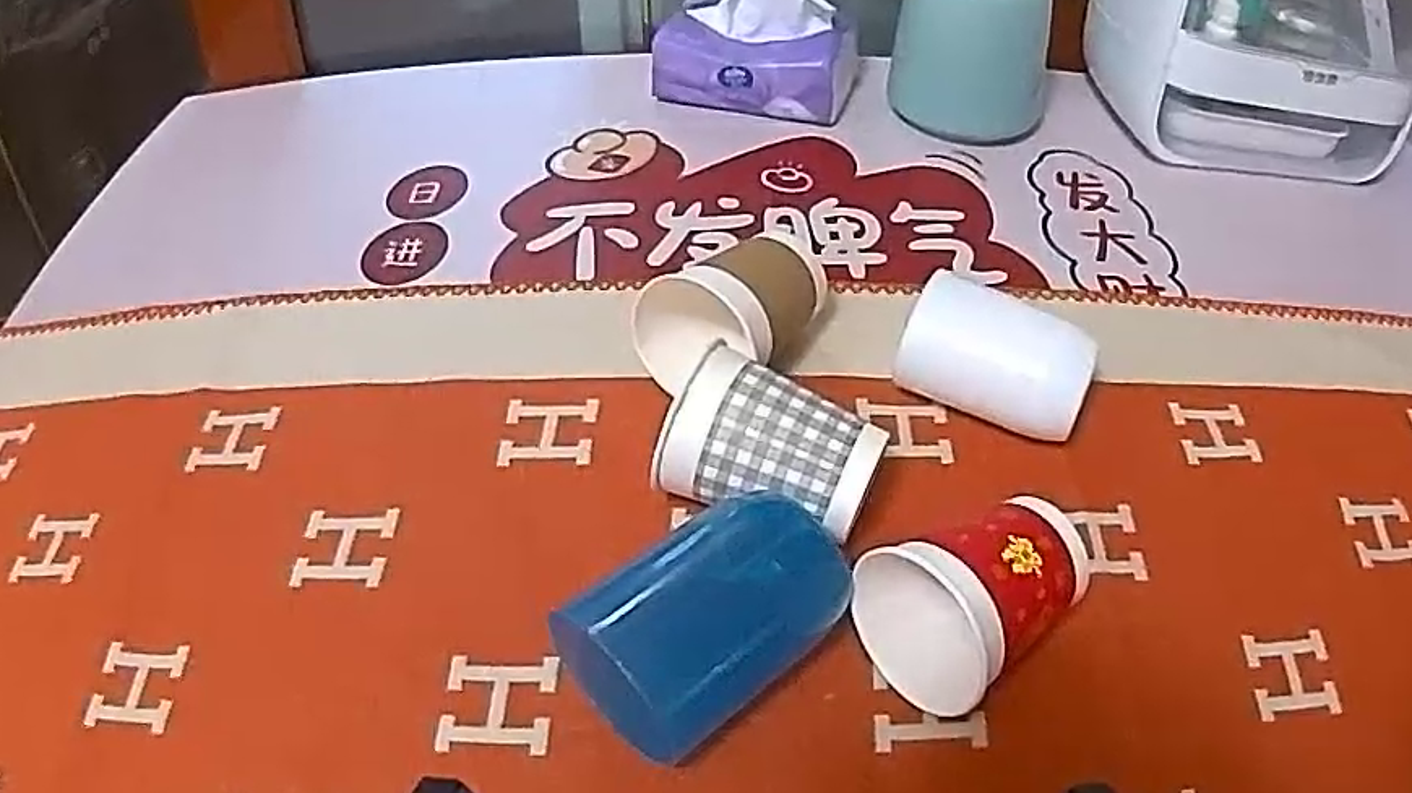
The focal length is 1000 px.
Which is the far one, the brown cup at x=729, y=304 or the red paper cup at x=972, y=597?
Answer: brown cup
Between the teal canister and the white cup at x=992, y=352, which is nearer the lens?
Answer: white cup
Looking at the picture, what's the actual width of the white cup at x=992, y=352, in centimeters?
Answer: 6.5
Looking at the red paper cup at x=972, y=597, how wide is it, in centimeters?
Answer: 6.1
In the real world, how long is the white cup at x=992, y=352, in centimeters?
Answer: 9.7
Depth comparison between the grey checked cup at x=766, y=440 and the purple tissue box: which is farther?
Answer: purple tissue box
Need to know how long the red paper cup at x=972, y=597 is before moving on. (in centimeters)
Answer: 9.9
